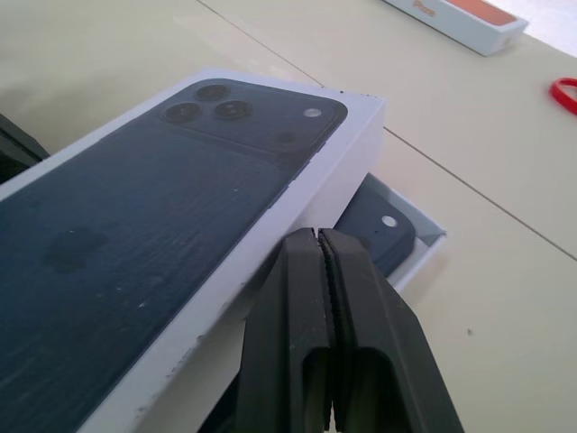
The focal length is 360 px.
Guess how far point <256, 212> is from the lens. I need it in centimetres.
It's roughly 10 centimetres from the lens.

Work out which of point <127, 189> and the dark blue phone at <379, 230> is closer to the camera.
Point <127, 189> is nearer.

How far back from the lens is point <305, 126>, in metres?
Roughly 0.13 metres.

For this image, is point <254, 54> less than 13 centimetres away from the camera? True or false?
false

